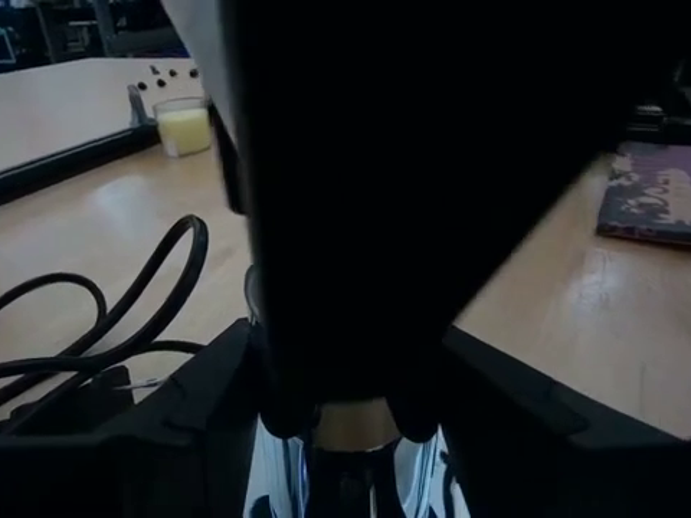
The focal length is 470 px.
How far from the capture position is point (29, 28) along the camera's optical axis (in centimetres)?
301.8

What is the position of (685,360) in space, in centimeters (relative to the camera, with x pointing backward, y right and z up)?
(-18.8, 13.0, -3.9)

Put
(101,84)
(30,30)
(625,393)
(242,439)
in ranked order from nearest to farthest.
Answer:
(242,439) → (625,393) → (101,84) → (30,30)

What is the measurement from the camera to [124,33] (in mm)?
3045

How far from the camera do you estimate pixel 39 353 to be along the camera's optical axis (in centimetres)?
18.9

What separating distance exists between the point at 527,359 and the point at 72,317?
0.668ft

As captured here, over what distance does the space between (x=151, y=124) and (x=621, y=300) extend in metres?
0.428

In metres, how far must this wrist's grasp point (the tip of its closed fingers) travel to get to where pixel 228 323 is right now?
0.113

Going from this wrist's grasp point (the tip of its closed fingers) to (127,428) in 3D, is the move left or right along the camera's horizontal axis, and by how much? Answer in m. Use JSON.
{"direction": "left", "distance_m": 0.028}

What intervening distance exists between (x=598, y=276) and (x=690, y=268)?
0.153ft

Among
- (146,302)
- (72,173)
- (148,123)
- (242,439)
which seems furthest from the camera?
(148,123)

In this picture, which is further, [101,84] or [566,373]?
[101,84]

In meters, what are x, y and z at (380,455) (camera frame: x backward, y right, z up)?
(-0.094, 0.007, -0.039)

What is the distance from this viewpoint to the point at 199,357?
0.081 m

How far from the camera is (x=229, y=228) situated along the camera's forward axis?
295mm

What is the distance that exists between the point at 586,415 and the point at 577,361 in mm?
134

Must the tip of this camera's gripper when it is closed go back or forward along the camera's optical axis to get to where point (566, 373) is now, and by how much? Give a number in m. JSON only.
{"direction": "forward", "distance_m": 0.072}

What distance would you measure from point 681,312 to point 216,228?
0.247m

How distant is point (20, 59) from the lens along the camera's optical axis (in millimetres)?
3086

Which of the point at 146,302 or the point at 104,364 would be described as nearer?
the point at 104,364

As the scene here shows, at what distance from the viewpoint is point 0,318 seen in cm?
21.1

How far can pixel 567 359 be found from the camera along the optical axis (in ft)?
0.619

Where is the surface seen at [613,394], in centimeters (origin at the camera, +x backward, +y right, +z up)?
(-17.2, 9.5, -4.8)

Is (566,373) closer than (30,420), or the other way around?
(30,420)

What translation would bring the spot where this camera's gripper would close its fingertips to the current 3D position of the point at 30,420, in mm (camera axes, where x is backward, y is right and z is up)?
(-42, -111, -37)

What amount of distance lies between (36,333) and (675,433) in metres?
0.253

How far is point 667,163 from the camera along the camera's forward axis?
337 millimetres
